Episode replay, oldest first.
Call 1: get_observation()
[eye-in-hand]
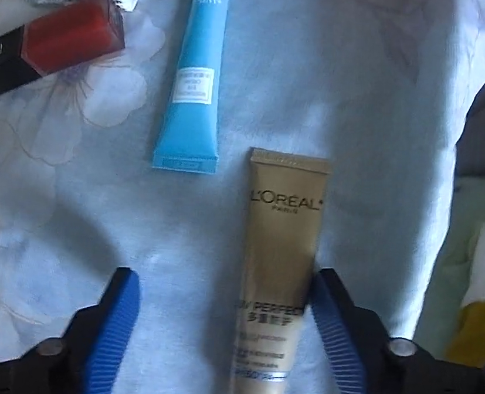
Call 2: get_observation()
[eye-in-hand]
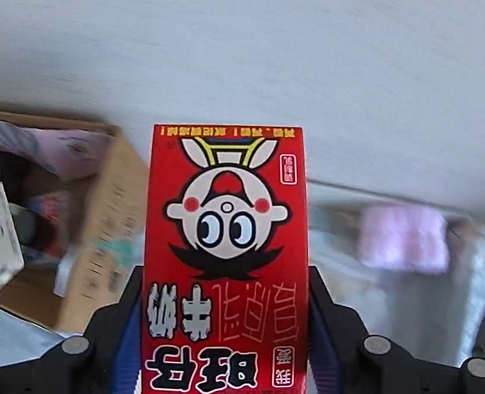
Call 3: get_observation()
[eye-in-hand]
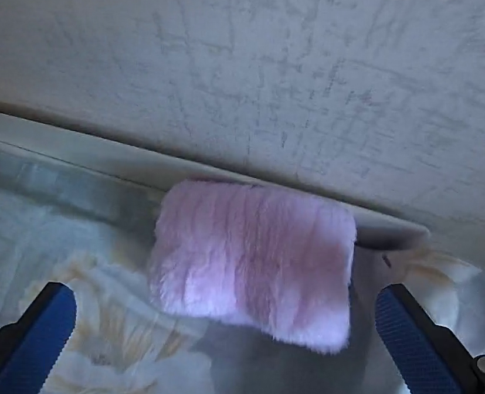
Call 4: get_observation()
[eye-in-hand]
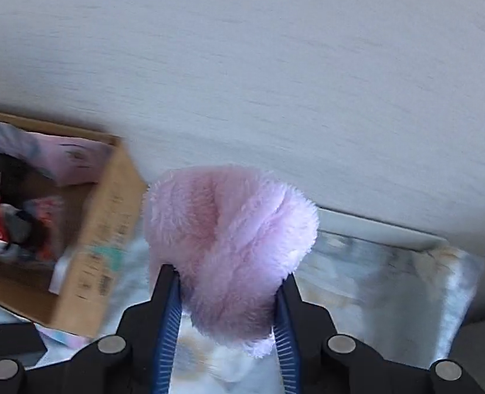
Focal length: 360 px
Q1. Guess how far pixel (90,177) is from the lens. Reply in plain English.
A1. The distance between the lens and pixel (90,177) is 0.35 m.

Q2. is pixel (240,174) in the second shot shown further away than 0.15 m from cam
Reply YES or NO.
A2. NO.

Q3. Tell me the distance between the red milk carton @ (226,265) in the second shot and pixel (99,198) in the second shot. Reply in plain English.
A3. The real-world distance between the red milk carton @ (226,265) in the second shot and pixel (99,198) in the second shot is approximately 0.19 m.

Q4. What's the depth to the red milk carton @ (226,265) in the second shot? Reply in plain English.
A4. The camera sees the red milk carton @ (226,265) in the second shot at a depth of 0.10 m.

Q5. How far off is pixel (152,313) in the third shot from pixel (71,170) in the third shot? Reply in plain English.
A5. distance from pixel (71,170) in the third shot to pixel (152,313) in the third shot is roughly 0.15 m

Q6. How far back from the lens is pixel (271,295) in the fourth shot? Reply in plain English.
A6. The depth at pixel (271,295) in the fourth shot is 0.11 m.

